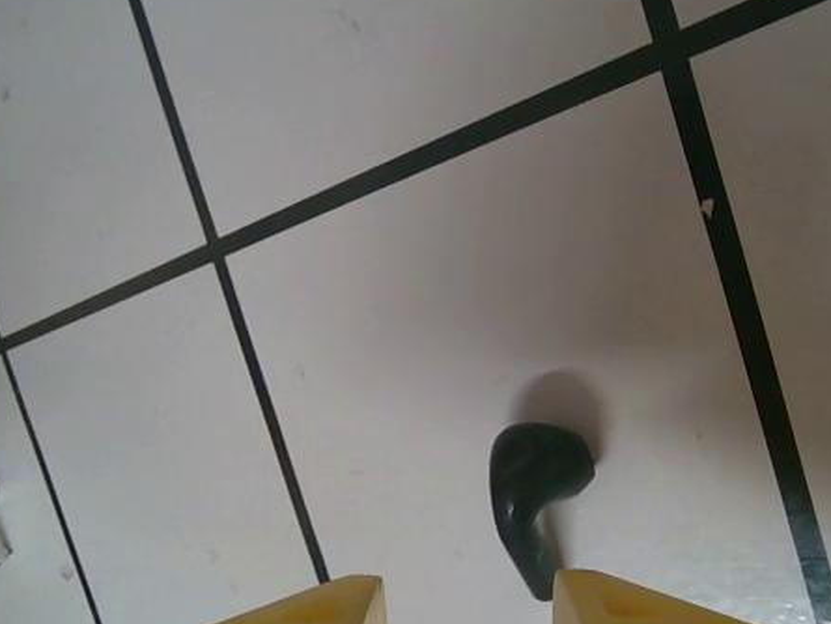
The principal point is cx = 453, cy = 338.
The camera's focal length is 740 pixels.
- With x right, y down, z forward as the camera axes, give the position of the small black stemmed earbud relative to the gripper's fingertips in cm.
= (1.0, -1.2, 2.3)
